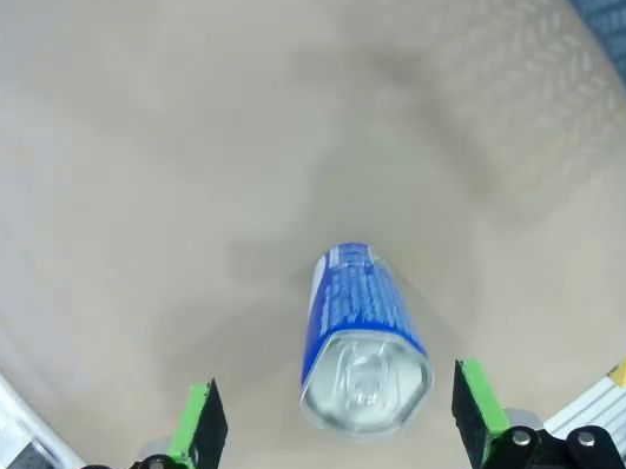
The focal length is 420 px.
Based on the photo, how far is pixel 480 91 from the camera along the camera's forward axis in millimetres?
251

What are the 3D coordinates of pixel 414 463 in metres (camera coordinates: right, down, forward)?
(0.085, 0.192, 0.316)

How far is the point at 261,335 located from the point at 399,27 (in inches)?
8.95

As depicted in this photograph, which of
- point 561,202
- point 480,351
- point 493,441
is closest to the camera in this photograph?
point 493,441

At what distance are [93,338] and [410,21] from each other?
326 millimetres

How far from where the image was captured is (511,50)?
0.243 m

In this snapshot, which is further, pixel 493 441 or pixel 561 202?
pixel 561 202

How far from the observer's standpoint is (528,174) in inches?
10.29

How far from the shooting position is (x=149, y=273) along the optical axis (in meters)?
0.288

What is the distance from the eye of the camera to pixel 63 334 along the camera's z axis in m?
0.304

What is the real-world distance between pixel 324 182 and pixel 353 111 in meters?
0.048

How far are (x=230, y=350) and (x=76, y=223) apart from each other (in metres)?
0.149

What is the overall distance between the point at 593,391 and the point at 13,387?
0.672 metres

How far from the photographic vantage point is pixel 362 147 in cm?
26.3

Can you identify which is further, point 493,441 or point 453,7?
point 453,7

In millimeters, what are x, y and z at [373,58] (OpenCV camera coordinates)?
(37, -111, 250)

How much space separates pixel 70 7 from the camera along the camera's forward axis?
9.68 inches

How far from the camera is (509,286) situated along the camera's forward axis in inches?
11.00

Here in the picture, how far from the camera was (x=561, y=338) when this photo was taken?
287mm

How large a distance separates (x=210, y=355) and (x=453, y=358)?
0.180m

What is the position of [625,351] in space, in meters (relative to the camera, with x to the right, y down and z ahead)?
(0.268, 0.096, 0.287)

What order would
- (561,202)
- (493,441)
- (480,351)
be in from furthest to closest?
(480,351), (561,202), (493,441)

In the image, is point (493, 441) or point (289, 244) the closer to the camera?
point (493, 441)
